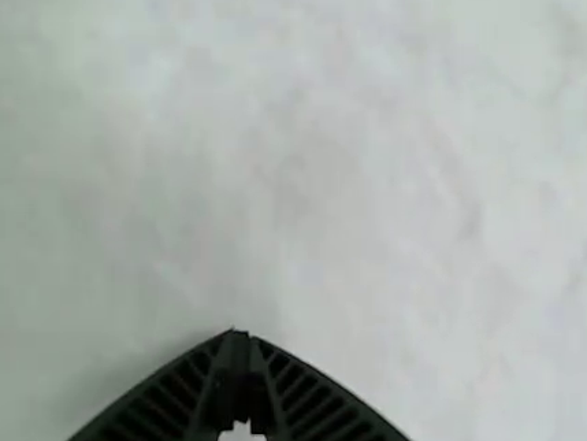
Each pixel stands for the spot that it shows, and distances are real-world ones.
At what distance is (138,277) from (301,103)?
1.89 inches

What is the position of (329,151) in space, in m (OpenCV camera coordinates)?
(0.007, -0.013, 0.122)

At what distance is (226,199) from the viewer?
124mm

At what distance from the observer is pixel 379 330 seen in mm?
125

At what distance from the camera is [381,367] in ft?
0.411

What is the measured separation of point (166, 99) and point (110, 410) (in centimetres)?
6.0

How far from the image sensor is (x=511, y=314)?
123 millimetres

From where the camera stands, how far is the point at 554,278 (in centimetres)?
12.3

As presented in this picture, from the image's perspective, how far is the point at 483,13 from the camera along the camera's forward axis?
0.392ft

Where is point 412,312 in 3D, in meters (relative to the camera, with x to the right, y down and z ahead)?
(0.024, 0.019, 0.124)

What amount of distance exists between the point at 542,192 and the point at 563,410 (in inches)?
1.74

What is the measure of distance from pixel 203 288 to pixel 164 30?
2.00 inches

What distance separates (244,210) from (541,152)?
0.191 feet

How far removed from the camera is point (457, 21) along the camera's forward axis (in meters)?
0.120

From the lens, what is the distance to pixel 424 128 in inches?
4.78

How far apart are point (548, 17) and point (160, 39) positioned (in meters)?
0.073

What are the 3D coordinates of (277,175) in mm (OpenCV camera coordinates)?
(-3, -9, 123)

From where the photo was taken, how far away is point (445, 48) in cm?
12.0
